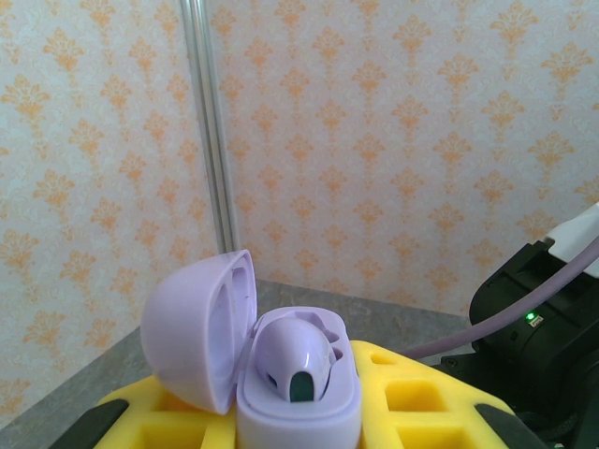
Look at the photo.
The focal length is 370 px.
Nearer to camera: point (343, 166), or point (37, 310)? point (37, 310)
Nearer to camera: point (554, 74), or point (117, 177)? point (554, 74)
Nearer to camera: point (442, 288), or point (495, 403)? point (495, 403)
